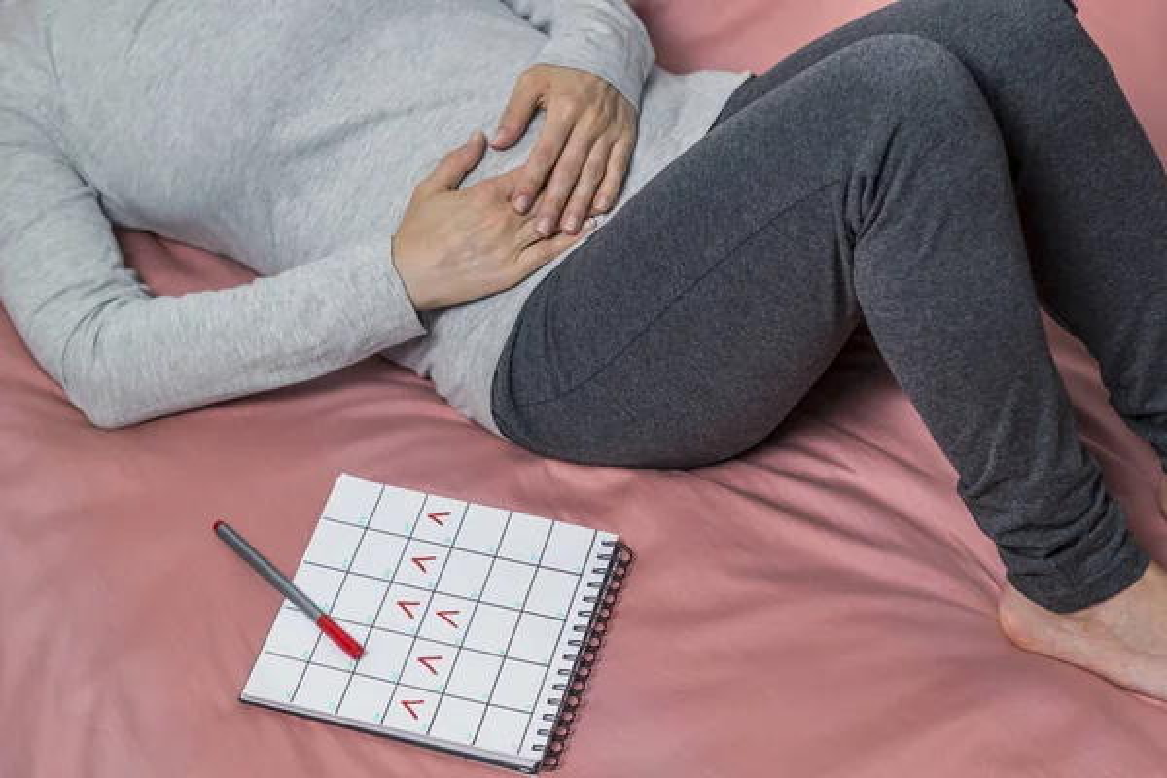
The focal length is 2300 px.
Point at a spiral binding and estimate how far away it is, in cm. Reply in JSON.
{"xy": [584, 652], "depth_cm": 163.4}
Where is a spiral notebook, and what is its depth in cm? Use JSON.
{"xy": [446, 623], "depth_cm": 165.1}
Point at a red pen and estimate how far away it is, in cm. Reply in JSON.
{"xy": [288, 590], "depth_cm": 166.8}
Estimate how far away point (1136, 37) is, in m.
1.892
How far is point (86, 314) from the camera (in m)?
1.745
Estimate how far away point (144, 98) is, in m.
1.810
